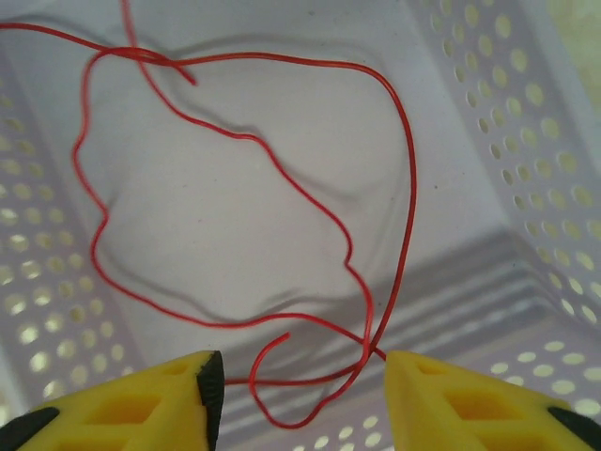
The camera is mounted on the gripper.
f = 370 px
Prompt: Project the fingertip-to-white basket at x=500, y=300 vector onto the approach axis: how long is it?
Response: About 10.3 cm

Prompt: Is the white basket leftwards compared to the claw? Answer yes or no.
Response: No

